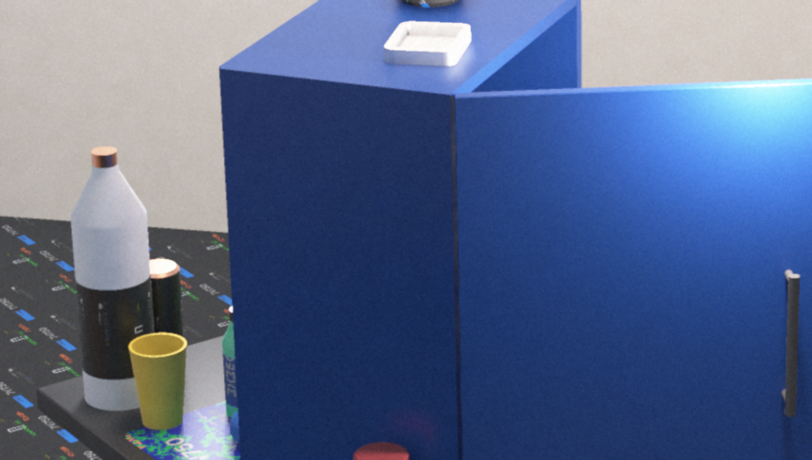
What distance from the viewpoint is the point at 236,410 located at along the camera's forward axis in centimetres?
319.3

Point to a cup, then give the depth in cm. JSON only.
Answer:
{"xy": [160, 379], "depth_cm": 314.5}

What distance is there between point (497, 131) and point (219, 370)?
0.80 metres

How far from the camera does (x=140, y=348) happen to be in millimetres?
3183

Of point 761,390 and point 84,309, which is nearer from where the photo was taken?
point 761,390

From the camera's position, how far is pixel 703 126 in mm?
2651

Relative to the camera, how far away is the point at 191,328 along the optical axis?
5457 millimetres

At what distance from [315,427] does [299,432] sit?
2.1 cm

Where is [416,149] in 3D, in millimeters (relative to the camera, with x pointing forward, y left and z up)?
(2673, -10, 79)

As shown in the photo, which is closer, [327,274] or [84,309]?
[327,274]

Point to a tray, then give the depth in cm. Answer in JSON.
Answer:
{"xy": [427, 43], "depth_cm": 277.8}

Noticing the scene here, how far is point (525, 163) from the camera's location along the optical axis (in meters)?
2.66

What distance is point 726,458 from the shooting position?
2.79 m

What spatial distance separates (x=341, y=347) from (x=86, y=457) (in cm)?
222.1

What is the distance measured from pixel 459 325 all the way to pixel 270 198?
230 mm

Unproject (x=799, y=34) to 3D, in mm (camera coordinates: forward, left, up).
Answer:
(5441, -784, 388)

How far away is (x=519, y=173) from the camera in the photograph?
266.1cm

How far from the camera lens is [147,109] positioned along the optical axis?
5.87 m

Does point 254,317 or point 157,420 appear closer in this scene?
point 254,317
